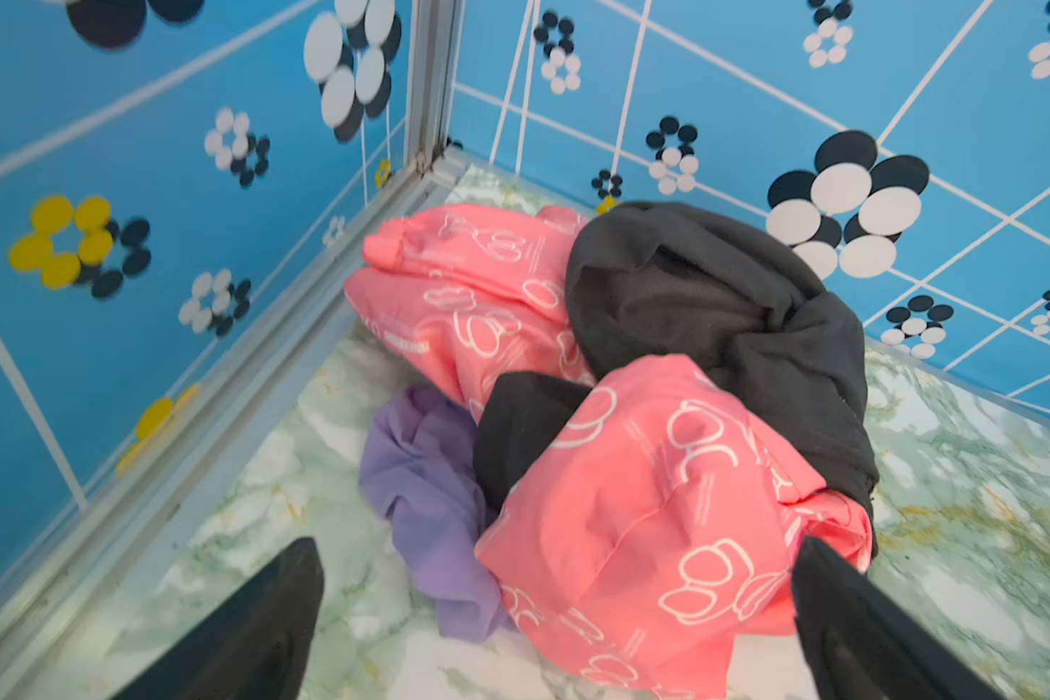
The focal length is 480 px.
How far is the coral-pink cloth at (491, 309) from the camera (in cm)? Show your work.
Actual size ≈ 14.0 cm
Edge pixels: (362, 318), (564, 305)
Size in the image = sqrt((564 - 362)^2 + (318 - 305)^2) = 202 px
Distance from the camera = focal length * actual size / size in the image = 480 * 14.0 / 202 = 33.3 cm
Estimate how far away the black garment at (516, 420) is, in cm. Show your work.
Actual size ≈ 7.2 cm
Edge pixels: (475, 475), (551, 376)
Size in the image = sqrt((551 - 475)^2 + (475 - 376)^2) = 125 px
Distance from the camera = focal length * actual size / size in the image = 480 * 7.2 / 125 = 27.6 cm
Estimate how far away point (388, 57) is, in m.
0.46
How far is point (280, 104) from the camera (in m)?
0.34
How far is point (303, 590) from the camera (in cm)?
8.9
